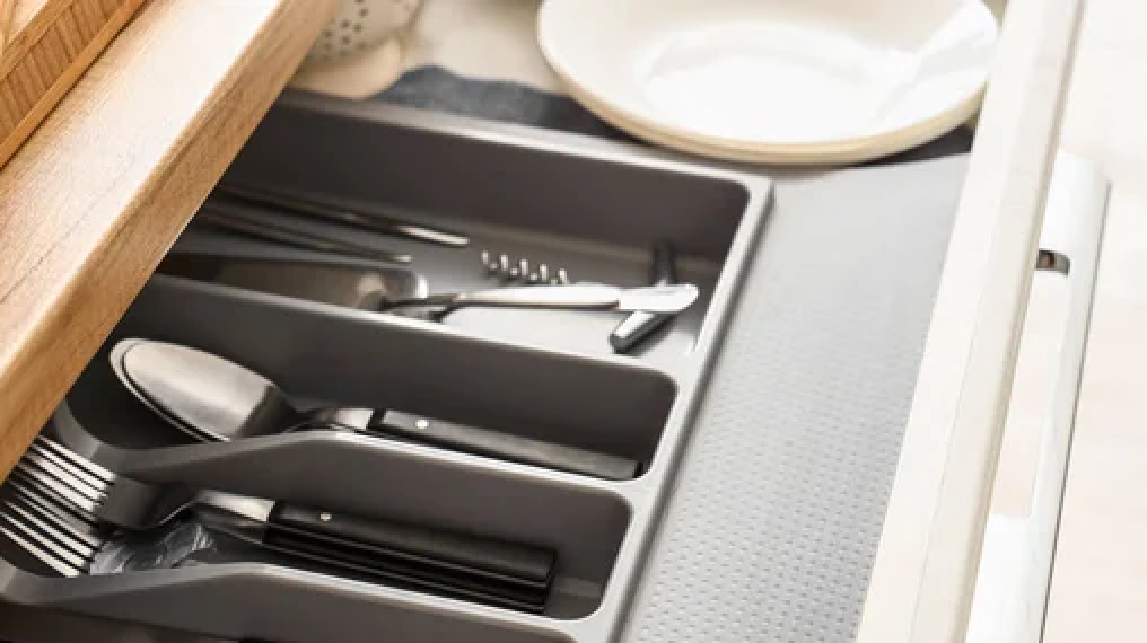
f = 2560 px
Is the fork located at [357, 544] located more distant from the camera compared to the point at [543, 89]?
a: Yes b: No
b: No
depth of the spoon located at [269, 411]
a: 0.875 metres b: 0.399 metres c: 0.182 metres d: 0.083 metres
a: 0.875 metres
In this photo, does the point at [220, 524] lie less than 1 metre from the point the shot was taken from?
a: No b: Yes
b: Yes
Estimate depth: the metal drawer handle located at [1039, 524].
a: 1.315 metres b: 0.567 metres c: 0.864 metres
c: 0.864 metres
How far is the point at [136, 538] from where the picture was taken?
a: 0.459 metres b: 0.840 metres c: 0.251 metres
b: 0.840 metres
